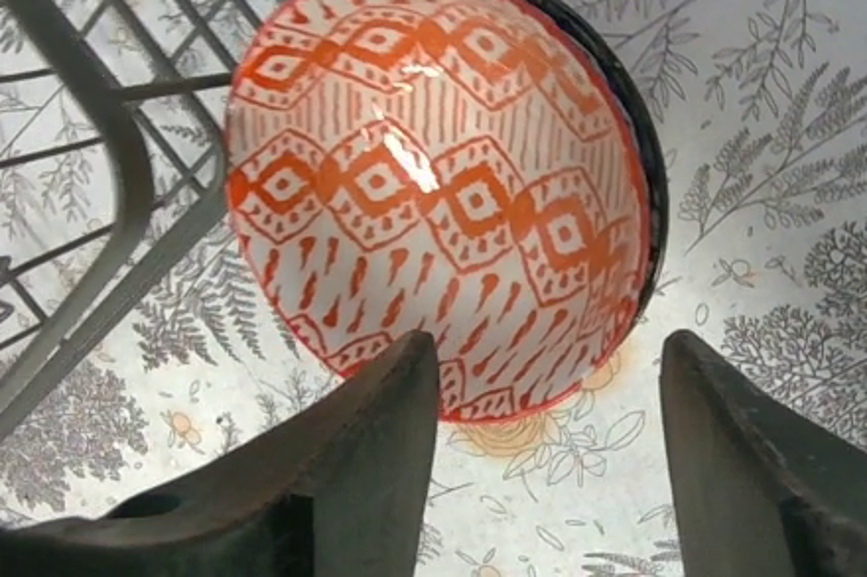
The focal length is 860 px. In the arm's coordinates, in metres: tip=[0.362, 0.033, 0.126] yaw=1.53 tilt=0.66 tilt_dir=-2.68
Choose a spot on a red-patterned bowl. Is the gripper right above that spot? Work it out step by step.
Red-patterned bowl: pixel (448, 184)
Going straight down, the gripper lands at: (603, 287)
Error right in the image ≈ -0.027 m
Error up in the image ≈ 0.023 m
Image right, in the arm's axes = (cos(yaw), sin(yaw)) = (cos(1.53), sin(1.53)) = (0.041, 0.999)
Image up, in the arm's axes = (-sin(yaw), cos(yaw)) = (-0.999, 0.041)
Move = error right · image right + error up · image up = -0.027 · (0.041, 0.999) + 0.023 · (-0.999, 0.041) = (-0.024, -0.026) m
New position = tip + move = (0.362, 0.033) + (-0.024, -0.026) = (0.338, 0.007) m
Distance to move = √((-0.024)² + (-0.026)²) = 0.035 m
Lined up (within 0.02 m)? 0.035 ≥ 0.02, so no
